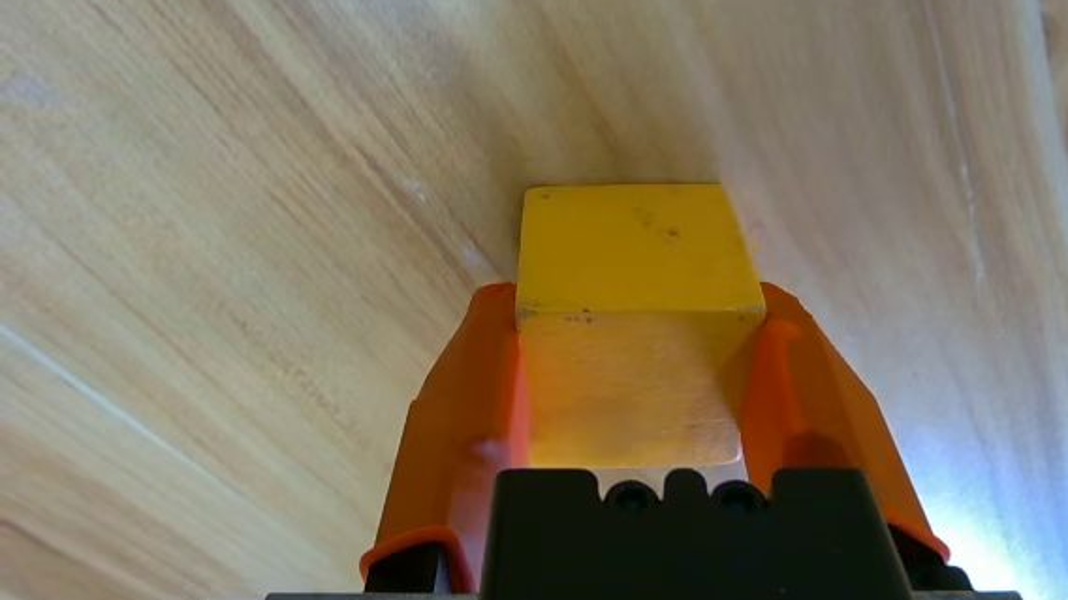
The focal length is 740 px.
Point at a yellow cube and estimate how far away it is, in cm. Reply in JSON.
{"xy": [642, 303], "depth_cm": 12.0}
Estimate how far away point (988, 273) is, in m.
0.165
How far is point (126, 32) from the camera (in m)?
0.126
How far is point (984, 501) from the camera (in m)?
0.217
